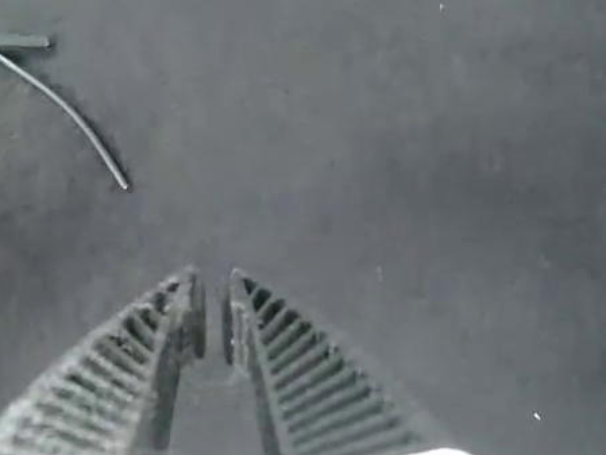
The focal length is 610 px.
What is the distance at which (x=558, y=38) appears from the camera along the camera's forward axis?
0.242 metres

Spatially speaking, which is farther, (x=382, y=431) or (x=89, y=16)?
(x=89, y=16)

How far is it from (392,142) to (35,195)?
0.136m

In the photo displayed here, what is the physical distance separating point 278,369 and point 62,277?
5.82 inches

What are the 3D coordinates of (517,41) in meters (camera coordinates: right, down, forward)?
(0.081, -0.071, 0.241)

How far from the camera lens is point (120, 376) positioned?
95 mm

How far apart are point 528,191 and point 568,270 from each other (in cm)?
3.3

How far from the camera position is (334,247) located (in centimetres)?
23.3

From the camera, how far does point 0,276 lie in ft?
0.729

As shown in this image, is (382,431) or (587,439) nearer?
(382,431)

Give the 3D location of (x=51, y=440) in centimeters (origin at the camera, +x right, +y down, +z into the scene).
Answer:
(-3.4, 2.9, 8.3)

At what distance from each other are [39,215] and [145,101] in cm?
5.8

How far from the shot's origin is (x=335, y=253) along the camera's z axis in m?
0.233

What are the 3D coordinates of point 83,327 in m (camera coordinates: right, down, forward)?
(-0.082, 0.037, 0.224)

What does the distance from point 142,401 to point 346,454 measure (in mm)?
31

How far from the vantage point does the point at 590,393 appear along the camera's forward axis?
240mm

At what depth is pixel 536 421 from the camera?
0.780 ft

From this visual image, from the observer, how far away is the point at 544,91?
24.1 centimetres

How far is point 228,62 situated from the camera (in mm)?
231

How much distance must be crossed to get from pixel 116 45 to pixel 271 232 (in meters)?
0.093

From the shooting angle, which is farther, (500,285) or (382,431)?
(500,285)
